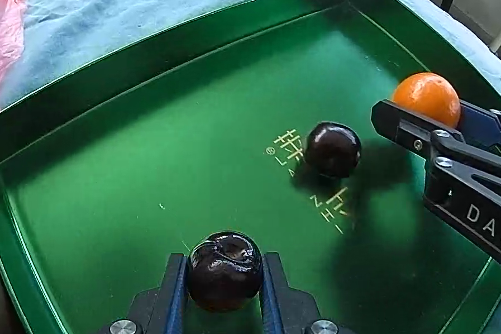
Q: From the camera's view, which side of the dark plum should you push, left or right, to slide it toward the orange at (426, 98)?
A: left
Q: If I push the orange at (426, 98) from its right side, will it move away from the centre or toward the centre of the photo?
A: toward the centre
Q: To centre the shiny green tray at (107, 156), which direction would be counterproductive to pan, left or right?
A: right
